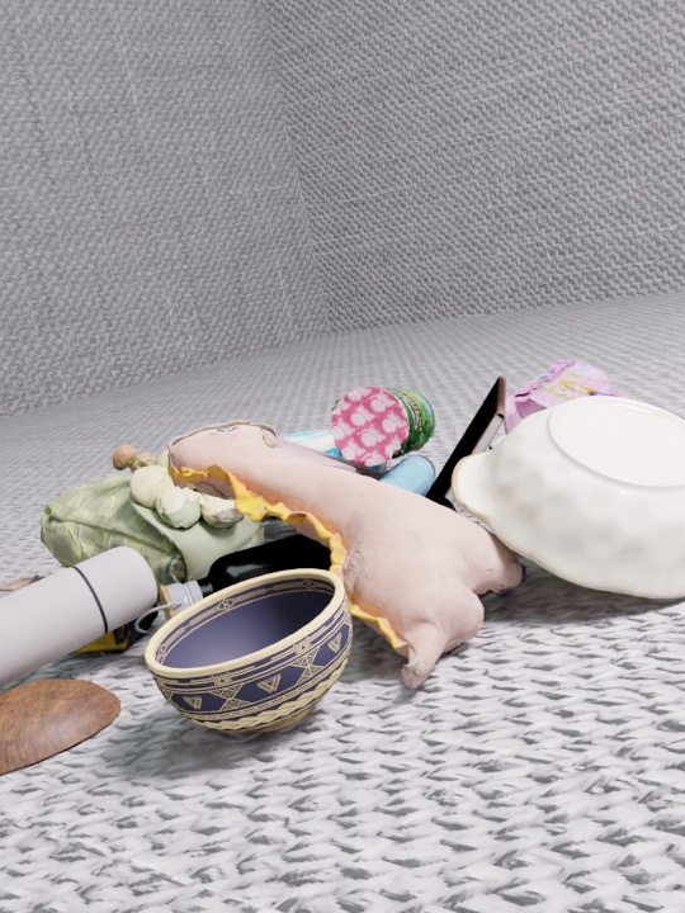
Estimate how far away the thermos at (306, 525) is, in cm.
81.1
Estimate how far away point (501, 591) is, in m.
0.803
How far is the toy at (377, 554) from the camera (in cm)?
74.9
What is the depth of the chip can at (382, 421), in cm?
114.3
